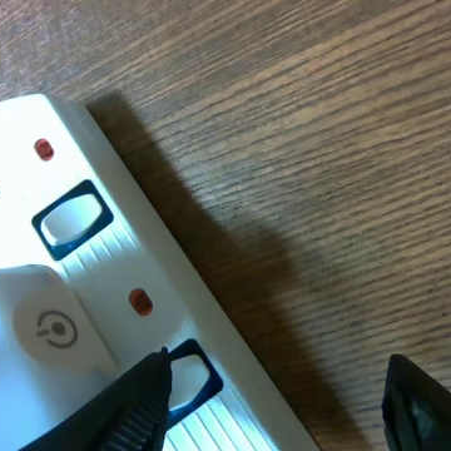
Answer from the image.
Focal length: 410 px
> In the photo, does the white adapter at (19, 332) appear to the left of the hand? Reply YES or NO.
YES
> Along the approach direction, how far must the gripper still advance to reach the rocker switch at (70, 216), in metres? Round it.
about 0.03 m
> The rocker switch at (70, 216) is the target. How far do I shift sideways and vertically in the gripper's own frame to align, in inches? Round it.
left by 2 in and up by 1 in
